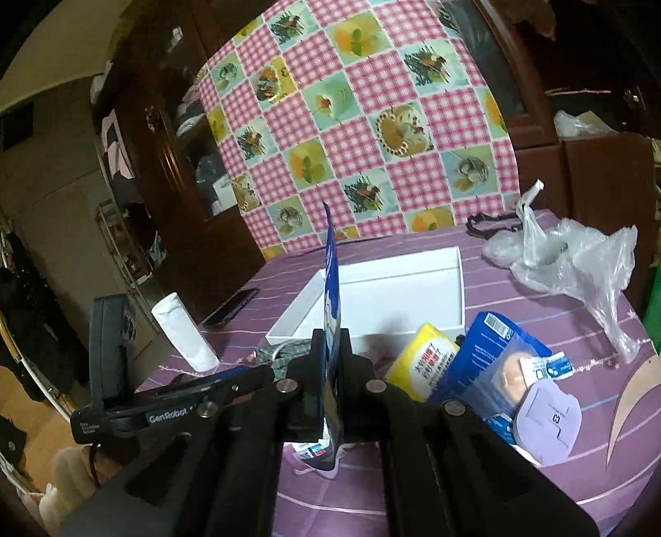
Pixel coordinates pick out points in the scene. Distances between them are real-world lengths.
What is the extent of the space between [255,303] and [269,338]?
25.3 cm

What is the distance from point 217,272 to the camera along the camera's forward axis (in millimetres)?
1033

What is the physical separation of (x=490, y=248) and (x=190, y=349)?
20.54 inches

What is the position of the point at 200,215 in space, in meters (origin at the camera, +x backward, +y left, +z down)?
(-0.906, 0.504, -0.227)

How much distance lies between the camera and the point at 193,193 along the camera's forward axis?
0.864 m

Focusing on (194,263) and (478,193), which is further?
(194,263)

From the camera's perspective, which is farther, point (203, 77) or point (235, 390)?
point (203, 77)

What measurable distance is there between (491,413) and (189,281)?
4.461 ft

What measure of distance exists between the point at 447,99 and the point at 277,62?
414 mm

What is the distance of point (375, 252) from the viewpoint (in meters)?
0.570

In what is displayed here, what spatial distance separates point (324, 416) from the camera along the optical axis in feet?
0.243

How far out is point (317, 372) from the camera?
0.300 ft

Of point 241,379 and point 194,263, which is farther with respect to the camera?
point 194,263

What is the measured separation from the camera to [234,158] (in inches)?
26.63

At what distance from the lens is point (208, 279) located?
1097mm

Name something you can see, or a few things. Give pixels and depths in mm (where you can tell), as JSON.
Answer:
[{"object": "lilac card", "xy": [545, 417]}, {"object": "blue packet", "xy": [491, 355], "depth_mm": 176}, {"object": "yellow packet", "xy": [425, 364], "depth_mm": 172}, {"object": "clear plastic bag", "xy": [578, 256]}]

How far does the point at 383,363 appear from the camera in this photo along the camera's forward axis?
0.277m

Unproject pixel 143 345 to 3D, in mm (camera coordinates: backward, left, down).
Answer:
(-2164, 2009, 800)
